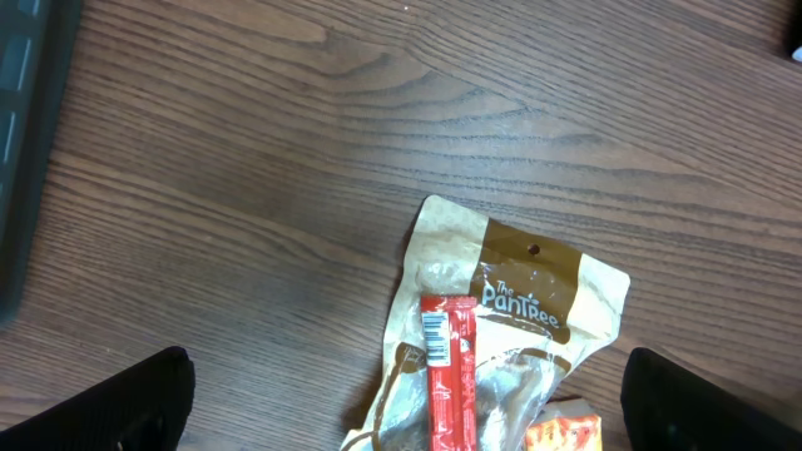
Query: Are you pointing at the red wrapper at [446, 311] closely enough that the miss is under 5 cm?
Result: no
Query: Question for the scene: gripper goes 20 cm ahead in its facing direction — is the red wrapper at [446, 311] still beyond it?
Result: no
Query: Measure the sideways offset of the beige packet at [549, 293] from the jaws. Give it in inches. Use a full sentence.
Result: Seen from the wrist camera, the beige packet at [549, 293] is offset from the fingertips by 3.7 in right.
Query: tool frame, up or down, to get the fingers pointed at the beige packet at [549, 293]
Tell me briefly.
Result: Move the gripper down.
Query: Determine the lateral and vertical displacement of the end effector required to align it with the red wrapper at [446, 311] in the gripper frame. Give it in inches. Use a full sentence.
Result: It's 1.1 in right and 3.2 in down in the gripper's frame.
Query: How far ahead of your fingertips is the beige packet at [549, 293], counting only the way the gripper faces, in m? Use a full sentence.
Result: In the pointing direction, the distance still to close between the jaws and the beige packet at [549, 293] is 0.142 m.
